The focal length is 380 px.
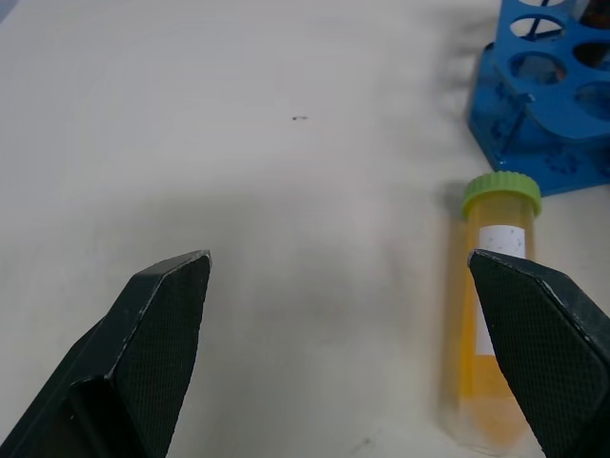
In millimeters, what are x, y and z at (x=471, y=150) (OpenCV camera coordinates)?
(95, -46, 216)

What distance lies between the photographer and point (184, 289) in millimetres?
83

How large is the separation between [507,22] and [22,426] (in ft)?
0.865

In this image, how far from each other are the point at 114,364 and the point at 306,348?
0.362 feet

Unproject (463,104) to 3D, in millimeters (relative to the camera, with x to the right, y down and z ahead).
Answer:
(99, -79, 236)

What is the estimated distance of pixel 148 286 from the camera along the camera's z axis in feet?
0.233

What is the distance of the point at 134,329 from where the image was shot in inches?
2.44

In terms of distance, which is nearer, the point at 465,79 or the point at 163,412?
the point at 163,412

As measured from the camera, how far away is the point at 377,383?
15.3cm

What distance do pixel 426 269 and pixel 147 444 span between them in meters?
0.143

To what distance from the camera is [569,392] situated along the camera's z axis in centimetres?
6.4

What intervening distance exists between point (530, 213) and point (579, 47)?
108 mm

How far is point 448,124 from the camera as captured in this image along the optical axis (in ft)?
0.748

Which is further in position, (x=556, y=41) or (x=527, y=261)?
(x=556, y=41)

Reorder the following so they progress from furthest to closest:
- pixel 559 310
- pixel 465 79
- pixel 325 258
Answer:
pixel 465 79, pixel 325 258, pixel 559 310

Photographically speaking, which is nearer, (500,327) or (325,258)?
(500,327)

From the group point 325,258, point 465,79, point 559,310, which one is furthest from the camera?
point 465,79

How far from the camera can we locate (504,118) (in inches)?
8.11

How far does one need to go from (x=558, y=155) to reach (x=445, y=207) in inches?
2.70

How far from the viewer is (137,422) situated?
61mm

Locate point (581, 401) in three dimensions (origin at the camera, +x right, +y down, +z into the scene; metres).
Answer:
(0.045, 0.028, 0.061)

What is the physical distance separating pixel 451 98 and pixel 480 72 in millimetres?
27

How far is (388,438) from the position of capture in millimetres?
143
